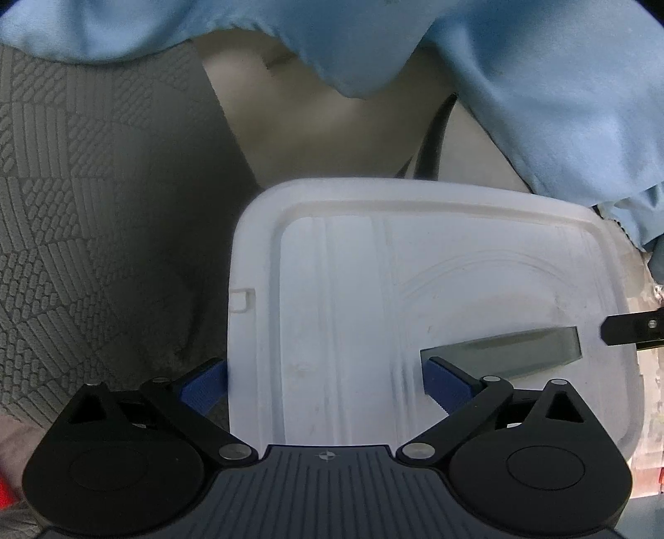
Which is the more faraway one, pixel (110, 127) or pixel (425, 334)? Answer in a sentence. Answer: Pixel (110, 127), it's more distant.
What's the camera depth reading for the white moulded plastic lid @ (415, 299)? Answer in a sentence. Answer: The camera is 0.153 m from the white moulded plastic lid @ (415, 299).
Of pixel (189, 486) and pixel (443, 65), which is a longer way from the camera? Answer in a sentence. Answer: It would be pixel (443, 65).
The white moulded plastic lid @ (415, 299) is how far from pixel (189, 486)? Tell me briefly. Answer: 0.133 m or so.
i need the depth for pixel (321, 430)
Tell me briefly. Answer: 0.127 m.
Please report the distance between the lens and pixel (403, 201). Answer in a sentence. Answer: I'd say 0.161 m.
